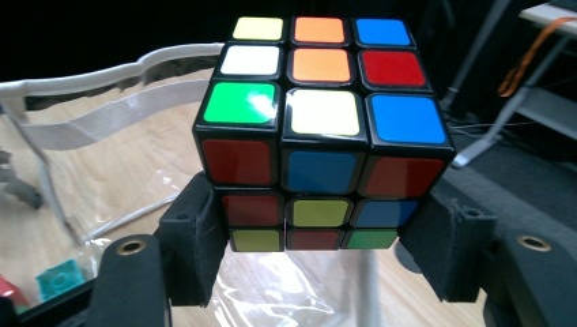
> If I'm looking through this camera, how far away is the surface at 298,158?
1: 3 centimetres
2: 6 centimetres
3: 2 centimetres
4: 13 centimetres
2: 6 centimetres
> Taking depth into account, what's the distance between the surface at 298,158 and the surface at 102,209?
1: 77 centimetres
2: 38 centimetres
2: 38 centimetres
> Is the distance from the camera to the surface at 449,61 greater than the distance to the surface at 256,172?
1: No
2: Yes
2: Yes
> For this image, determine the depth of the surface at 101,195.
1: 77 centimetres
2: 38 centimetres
2: 38 centimetres
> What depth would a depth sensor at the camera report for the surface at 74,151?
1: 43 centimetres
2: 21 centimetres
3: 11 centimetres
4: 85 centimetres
1: 43 centimetres
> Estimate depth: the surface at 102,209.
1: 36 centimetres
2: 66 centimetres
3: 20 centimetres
1: 36 centimetres
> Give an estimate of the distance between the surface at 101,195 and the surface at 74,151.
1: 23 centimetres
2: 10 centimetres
2: 10 centimetres
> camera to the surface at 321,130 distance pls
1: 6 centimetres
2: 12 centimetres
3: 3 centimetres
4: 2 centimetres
1: 6 centimetres
